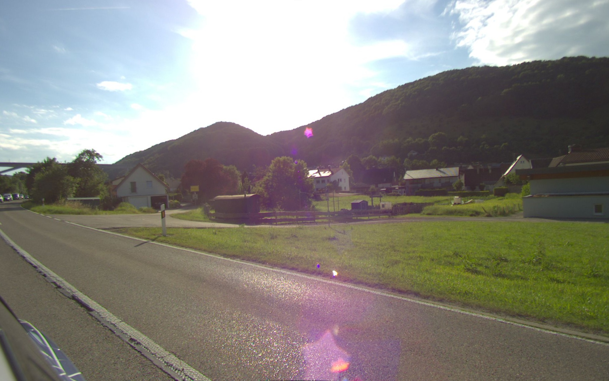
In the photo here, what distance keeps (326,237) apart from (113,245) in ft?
26.4

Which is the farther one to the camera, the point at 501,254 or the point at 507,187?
the point at 507,187

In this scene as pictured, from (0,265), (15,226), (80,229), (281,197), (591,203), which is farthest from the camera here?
(281,197)

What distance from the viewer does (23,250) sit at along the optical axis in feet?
28.3

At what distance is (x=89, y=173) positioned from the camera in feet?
147

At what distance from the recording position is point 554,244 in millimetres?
11956

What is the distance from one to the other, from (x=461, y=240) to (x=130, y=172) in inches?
2357

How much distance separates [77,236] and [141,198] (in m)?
43.8

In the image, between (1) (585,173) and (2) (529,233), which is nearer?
(2) (529,233)

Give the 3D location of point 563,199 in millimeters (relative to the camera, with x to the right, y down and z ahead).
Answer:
(24265, 932, 29073)

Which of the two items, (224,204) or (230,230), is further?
(224,204)

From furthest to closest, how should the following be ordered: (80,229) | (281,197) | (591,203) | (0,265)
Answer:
1. (281,197)
2. (591,203)
3. (80,229)
4. (0,265)

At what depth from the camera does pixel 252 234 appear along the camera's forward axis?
14.9 m

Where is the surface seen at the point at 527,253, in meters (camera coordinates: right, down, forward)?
(6.56, 1.78, 9.09)

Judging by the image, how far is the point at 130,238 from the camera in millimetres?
10662

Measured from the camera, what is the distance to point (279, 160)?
172 ft

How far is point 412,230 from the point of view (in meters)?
18.7

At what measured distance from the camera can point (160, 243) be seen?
922 centimetres

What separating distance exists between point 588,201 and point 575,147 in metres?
28.6

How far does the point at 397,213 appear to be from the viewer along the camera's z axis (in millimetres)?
40281

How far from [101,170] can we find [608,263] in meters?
54.7

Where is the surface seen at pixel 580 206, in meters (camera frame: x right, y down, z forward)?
(25.19, 1.52, 28.34)

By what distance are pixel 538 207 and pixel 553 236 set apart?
19.4 meters
